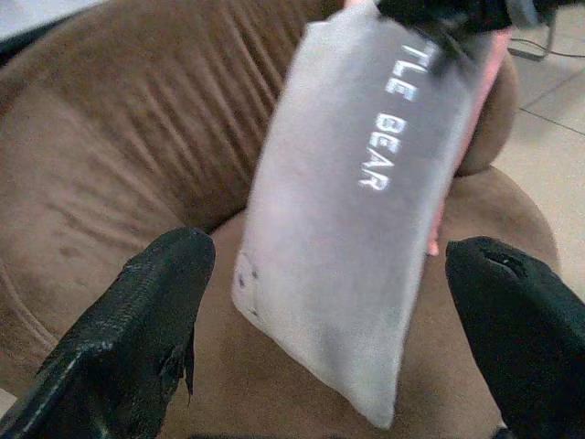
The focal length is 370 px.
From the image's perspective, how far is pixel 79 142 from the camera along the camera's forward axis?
52.0 centimetres

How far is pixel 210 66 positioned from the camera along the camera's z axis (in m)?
0.61

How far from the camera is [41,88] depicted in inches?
20.20

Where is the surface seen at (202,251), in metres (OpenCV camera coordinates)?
(-0.025, 0.009, 0.097)

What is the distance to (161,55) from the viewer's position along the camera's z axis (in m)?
0.58

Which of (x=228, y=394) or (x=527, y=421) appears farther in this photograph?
(x=228, y=394)

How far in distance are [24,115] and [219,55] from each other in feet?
0.97

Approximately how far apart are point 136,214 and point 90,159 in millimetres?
101

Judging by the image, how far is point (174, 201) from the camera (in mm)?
629

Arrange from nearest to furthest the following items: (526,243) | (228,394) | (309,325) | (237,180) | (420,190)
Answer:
(420,190) → (309,325) → (228,394) → (526,243) → (237,180)

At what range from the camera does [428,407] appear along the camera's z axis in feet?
1.47

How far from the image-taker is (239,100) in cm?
63.9

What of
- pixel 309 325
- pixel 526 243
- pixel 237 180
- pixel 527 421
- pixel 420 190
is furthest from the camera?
pixel 237 180

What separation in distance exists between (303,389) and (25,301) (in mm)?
341

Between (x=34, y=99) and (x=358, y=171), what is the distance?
460 mm

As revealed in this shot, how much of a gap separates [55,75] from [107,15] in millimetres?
130

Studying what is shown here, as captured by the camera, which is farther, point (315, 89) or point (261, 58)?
point (261, 58)

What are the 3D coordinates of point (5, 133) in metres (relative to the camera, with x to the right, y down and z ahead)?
(-0.375, -0.107, 0.473)

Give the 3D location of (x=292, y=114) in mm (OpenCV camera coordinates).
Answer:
(-7, -112, 410)

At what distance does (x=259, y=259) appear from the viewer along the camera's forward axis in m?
0.44

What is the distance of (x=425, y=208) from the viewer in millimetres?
341

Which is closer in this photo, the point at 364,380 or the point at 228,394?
the point at 364,380

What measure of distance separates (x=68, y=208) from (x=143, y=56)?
0.26 meters
